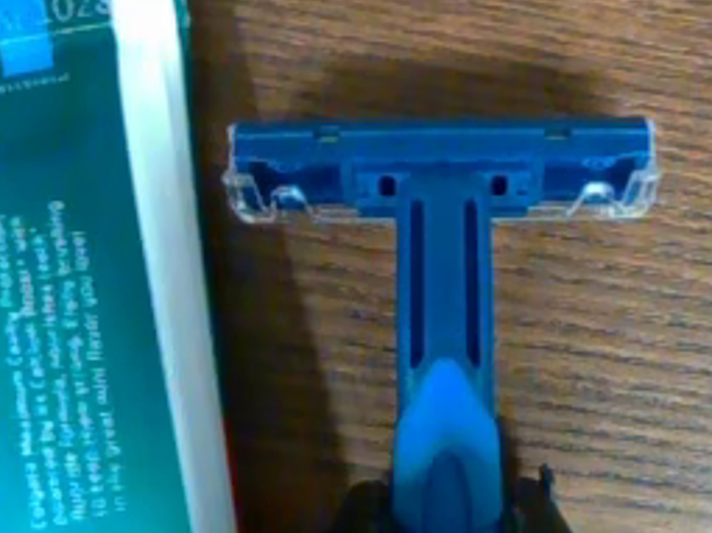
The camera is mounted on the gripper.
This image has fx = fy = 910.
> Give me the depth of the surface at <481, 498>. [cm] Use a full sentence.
The estimated depth of the surface at <481, 498> from the camera is 8.4 centimetres.
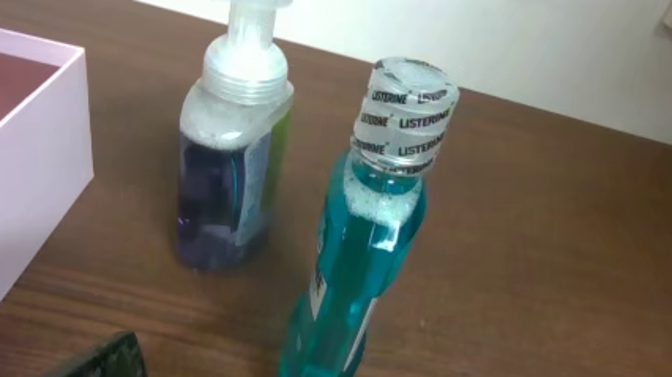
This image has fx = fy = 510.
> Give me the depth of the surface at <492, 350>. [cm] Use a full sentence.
The estimated depth of the surface at <492, 350> from the camera is 31.1 centimetres.
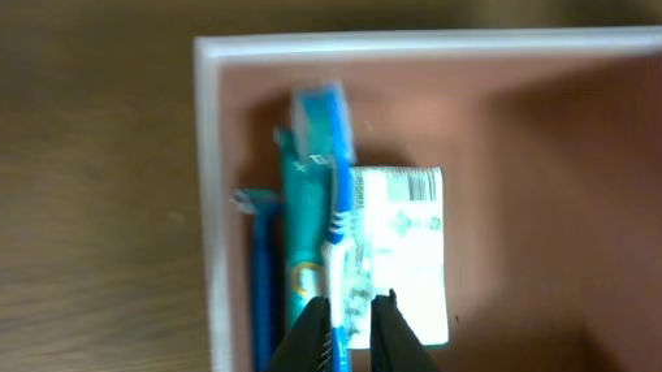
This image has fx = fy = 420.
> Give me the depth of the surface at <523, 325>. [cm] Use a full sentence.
The estimated depth of the surface at <523, 325> from the camera is 23.7 centimetres.
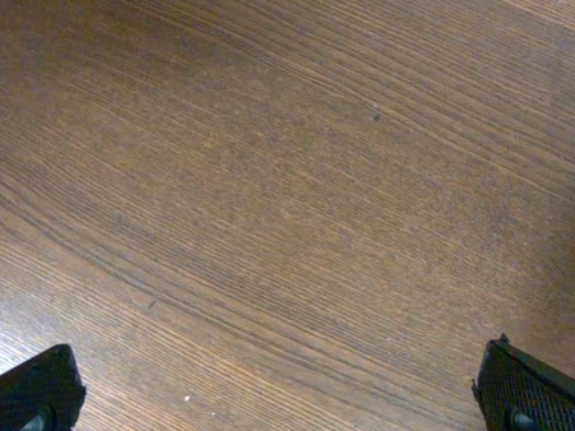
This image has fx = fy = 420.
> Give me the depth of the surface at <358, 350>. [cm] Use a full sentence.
The estimated depth of the surface at <358, 350> from the camera is 24.5 centimetres.
